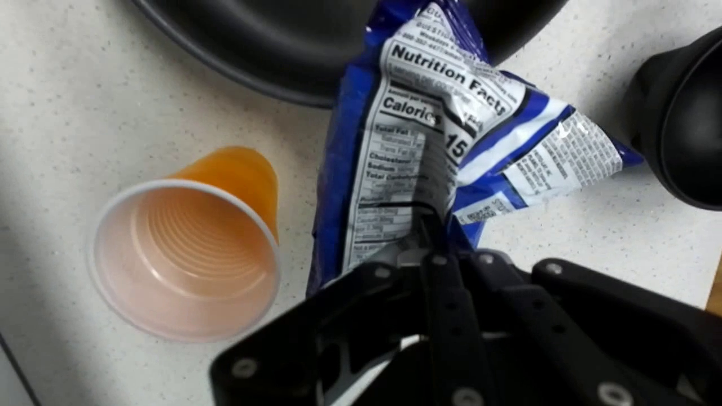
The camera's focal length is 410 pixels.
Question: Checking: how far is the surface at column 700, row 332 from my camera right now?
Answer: 3.6in

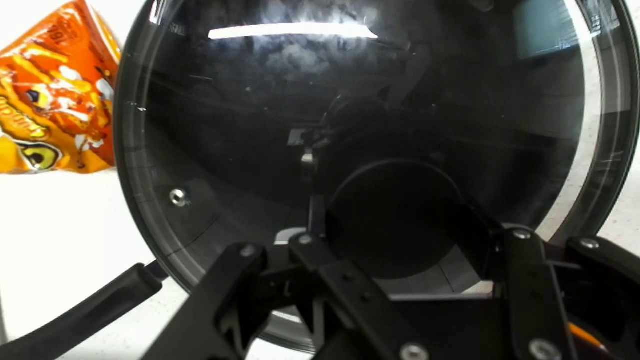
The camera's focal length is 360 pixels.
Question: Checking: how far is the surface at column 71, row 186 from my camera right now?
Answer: 11.9in

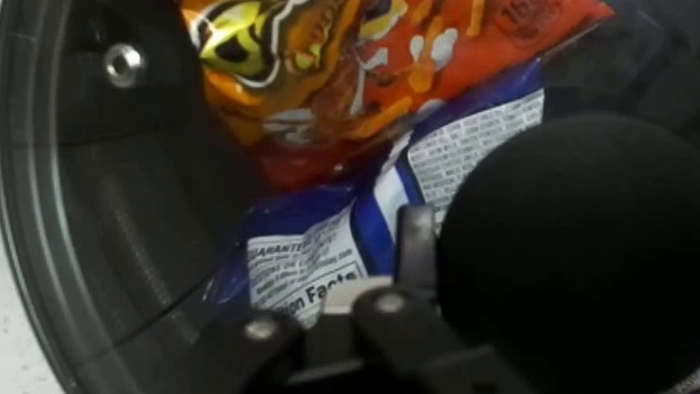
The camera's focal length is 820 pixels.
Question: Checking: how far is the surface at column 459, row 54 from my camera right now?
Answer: 8.8in

